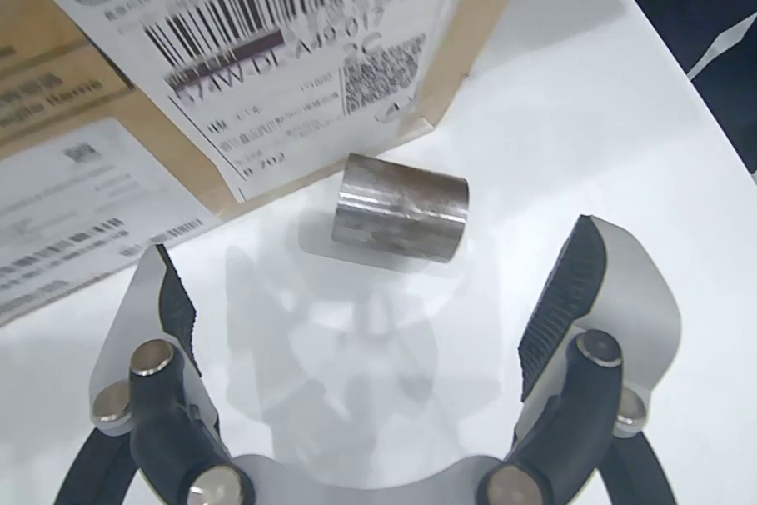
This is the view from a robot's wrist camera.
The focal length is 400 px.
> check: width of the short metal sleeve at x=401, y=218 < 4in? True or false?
true
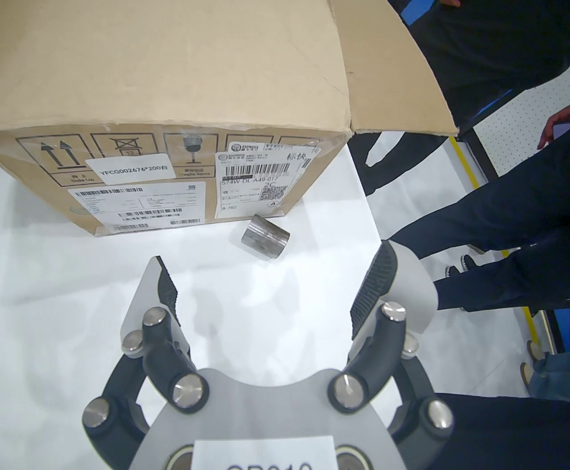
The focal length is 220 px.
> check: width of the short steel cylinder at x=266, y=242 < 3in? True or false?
true
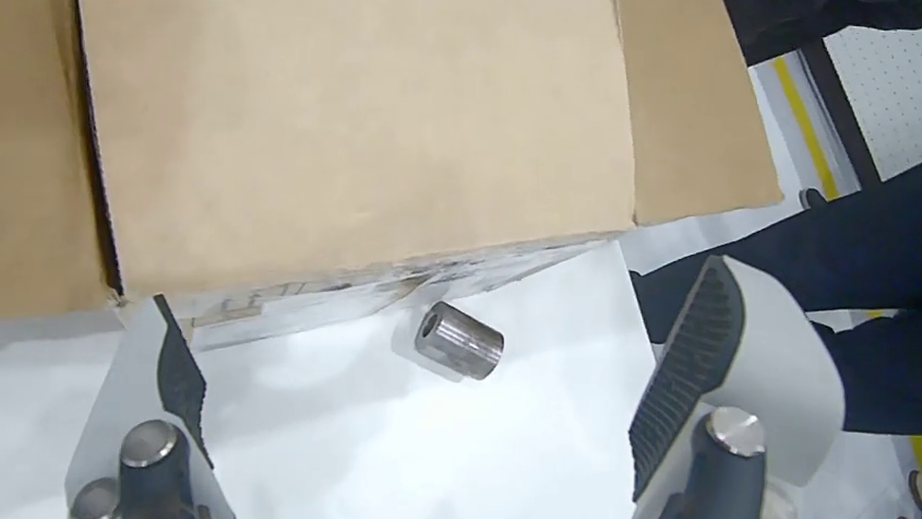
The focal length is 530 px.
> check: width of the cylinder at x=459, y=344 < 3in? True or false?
true
